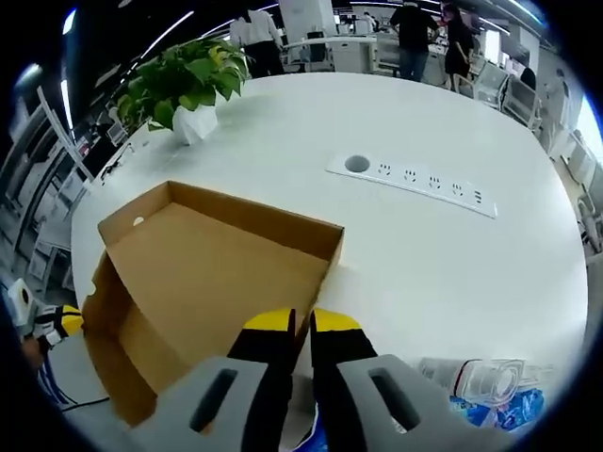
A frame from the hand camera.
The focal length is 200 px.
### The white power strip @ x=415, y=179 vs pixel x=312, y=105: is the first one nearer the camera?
Yes.

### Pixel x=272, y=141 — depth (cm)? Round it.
About 38 cm.

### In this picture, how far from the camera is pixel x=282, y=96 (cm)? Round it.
About 54 cm.

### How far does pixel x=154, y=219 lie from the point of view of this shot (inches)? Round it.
About 10 in.

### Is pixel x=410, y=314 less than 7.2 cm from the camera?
No.

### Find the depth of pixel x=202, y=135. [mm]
About 469 mm.

